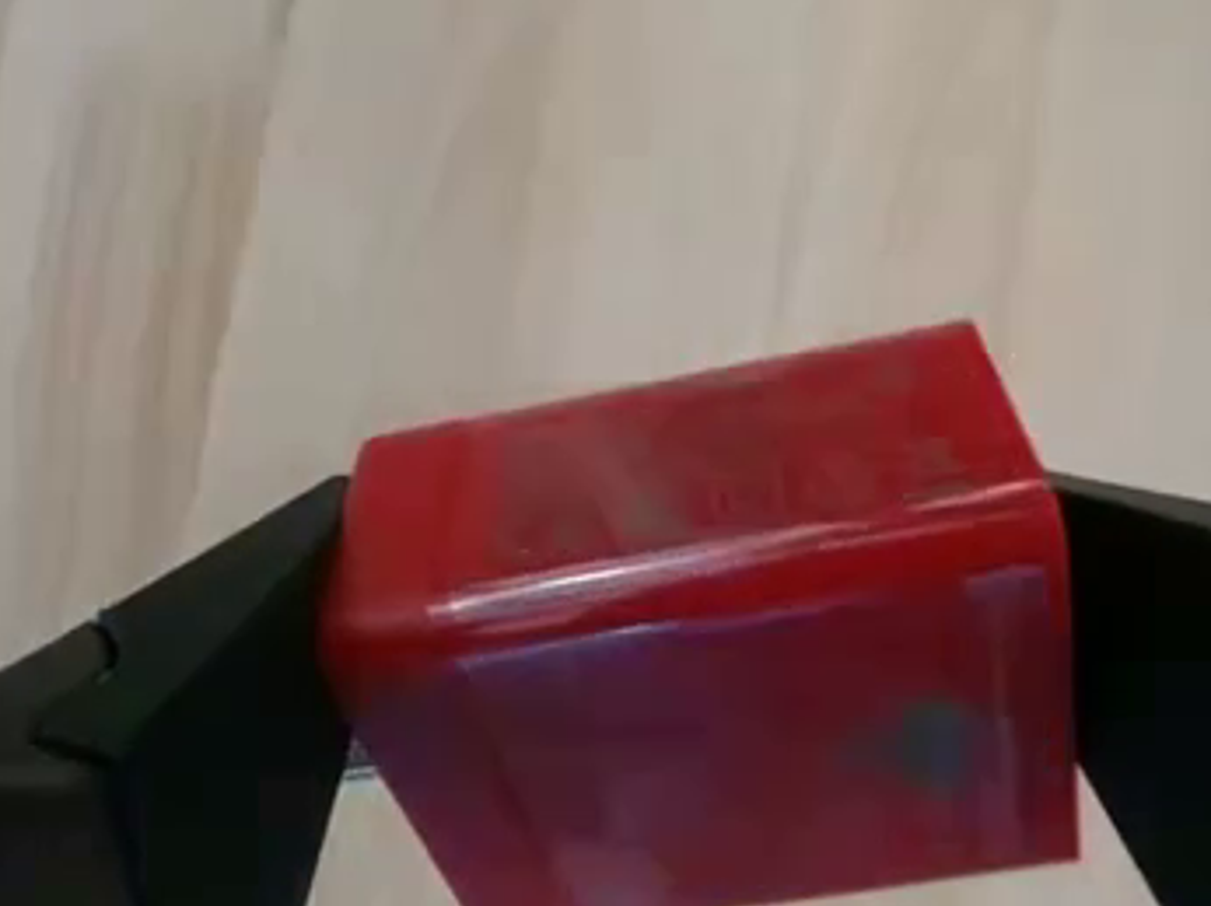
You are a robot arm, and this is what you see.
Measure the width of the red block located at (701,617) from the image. 2.1 inches
